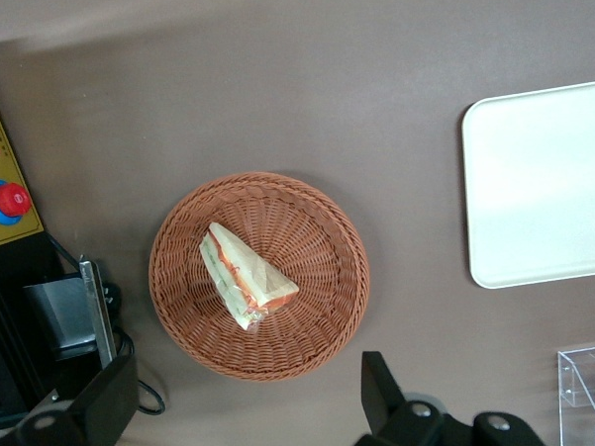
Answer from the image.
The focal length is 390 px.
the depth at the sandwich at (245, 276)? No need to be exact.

0.46 metres.

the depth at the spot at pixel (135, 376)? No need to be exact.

0.14 metres.

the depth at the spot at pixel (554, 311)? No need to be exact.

0.57 metres.

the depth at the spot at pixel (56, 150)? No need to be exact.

0.53 metres.

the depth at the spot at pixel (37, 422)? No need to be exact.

0.09 metres.

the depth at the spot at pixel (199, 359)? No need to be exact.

0.54 metres.

